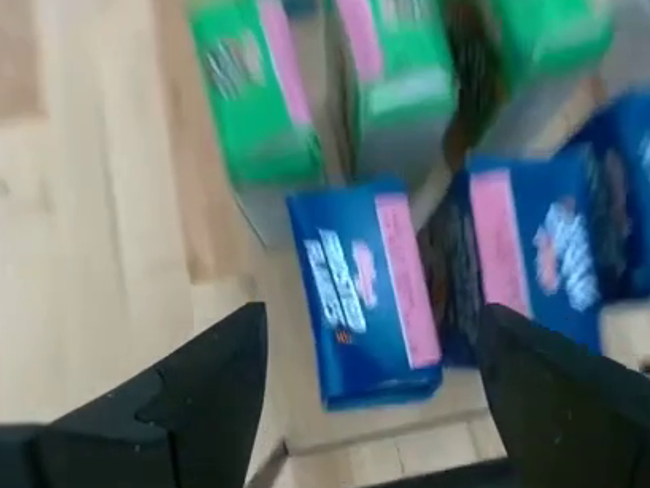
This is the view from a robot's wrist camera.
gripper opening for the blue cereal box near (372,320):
4 centimeters
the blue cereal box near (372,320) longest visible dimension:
7 centimeters
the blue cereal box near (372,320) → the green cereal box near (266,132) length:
7 centimeters
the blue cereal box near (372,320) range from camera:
17 centimeters
